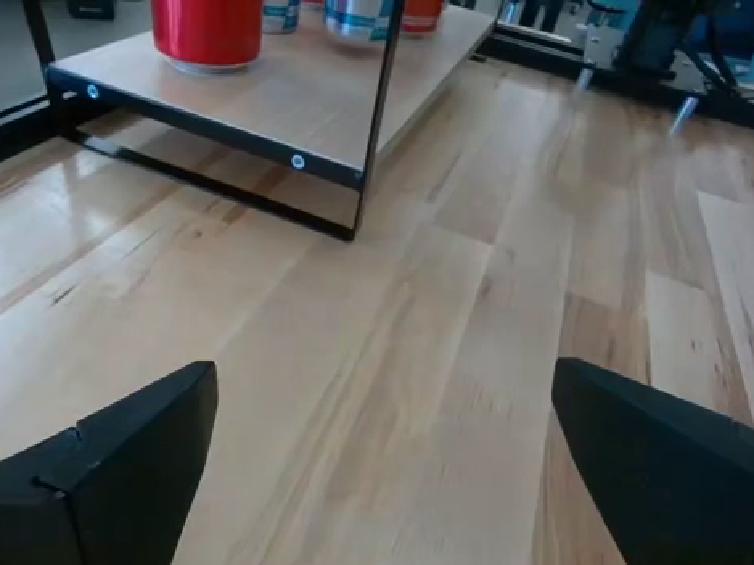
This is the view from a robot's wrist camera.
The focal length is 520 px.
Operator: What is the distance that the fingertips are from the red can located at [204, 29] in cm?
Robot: 26.9 cm
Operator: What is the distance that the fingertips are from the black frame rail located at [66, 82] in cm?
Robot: 28.8 cm
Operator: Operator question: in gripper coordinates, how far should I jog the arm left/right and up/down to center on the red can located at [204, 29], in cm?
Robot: left 9.0 cm, then up 9.7 cm
